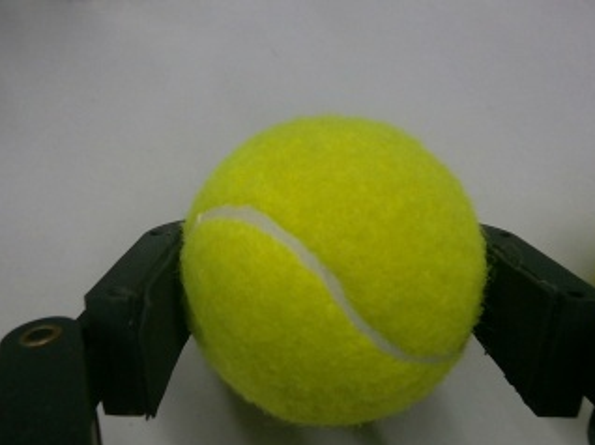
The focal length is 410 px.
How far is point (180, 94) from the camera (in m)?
0.158
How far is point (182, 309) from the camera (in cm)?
8.2
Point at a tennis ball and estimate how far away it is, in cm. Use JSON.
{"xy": [333, 245], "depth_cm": 6.3}
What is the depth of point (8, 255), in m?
0.125
